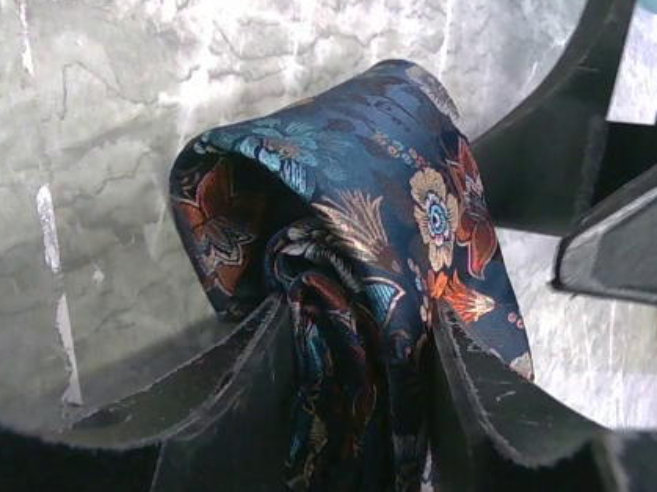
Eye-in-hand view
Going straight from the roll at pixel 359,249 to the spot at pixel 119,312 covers 59 mm.
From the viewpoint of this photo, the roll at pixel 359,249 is 115 mm away.
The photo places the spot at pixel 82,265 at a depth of 134 mm.
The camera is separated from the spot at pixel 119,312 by 140 mm.
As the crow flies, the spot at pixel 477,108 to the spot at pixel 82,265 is 183 mm.
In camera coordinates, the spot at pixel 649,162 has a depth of 212 mm.
